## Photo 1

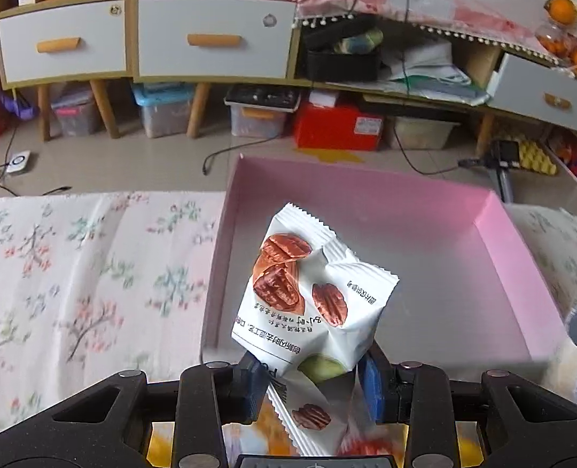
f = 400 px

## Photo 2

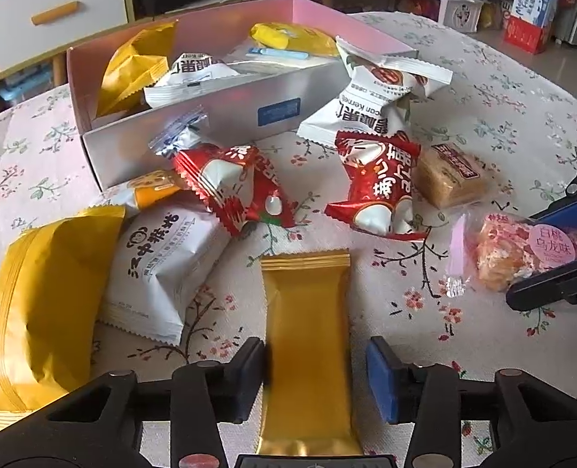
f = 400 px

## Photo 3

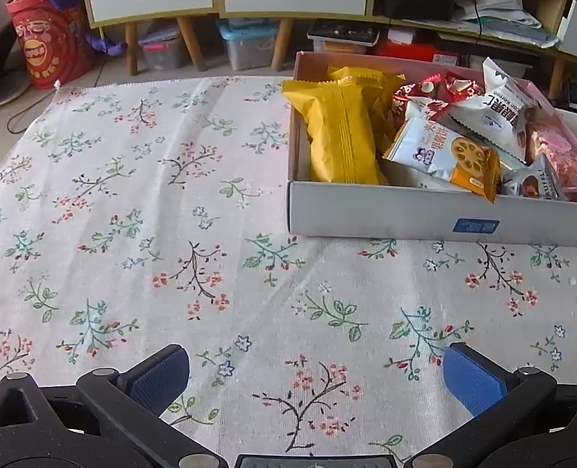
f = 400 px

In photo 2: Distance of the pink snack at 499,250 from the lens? about 16.5 cm
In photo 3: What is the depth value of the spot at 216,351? about 21.4 cm
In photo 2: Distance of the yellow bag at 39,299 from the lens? about 13.4 cm
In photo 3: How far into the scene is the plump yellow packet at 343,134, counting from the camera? about 24.4 cm
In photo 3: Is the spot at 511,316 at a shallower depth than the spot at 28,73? yep
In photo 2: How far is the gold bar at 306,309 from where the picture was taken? about 16.2 cm
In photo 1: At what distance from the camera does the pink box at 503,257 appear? about 31.9 cm
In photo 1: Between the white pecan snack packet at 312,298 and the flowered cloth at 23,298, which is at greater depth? the flowered cloth
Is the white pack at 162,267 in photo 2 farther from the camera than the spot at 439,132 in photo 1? nope
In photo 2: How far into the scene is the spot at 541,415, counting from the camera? about 7.0 cm
